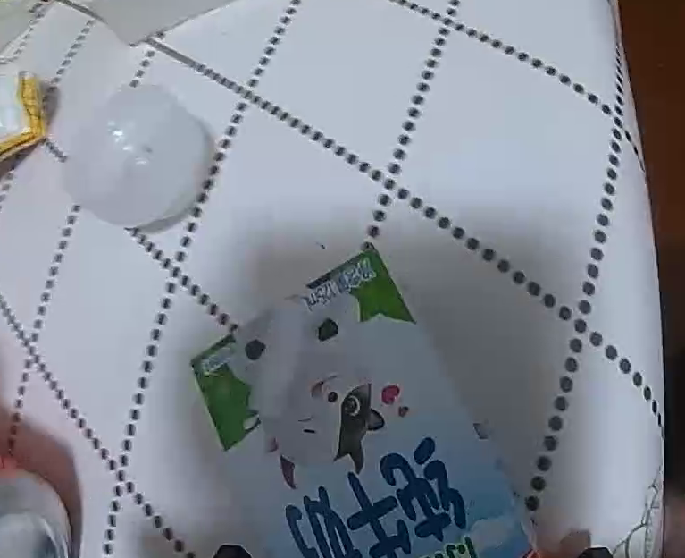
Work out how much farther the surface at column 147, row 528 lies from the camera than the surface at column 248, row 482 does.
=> approx. 0.021 metres
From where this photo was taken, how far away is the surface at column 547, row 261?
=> approx. 0.138 metres
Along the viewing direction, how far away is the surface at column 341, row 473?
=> approx. 0.122 metres
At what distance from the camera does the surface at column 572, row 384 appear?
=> approx. 0.125 metres
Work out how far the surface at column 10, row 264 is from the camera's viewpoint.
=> approx. 0.209 metres
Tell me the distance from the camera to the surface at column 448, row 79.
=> approx. 0.163 metres
